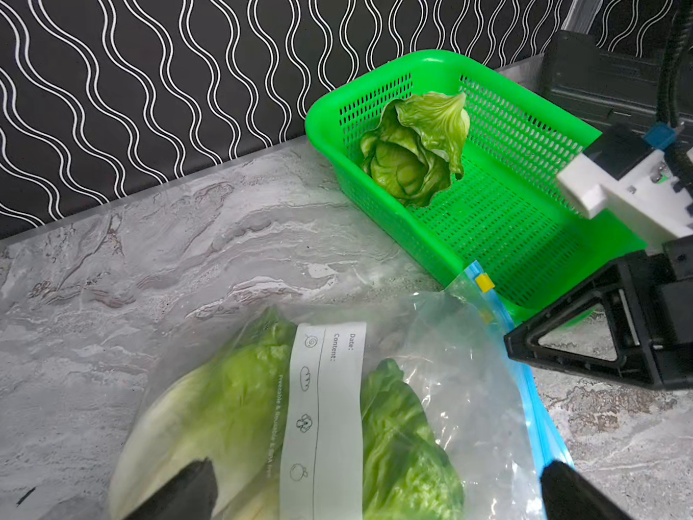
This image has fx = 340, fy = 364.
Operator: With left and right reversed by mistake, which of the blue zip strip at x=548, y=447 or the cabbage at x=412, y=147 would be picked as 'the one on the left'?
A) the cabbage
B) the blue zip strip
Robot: B)
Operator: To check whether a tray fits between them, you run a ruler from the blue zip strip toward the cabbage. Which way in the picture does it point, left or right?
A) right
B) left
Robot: B)
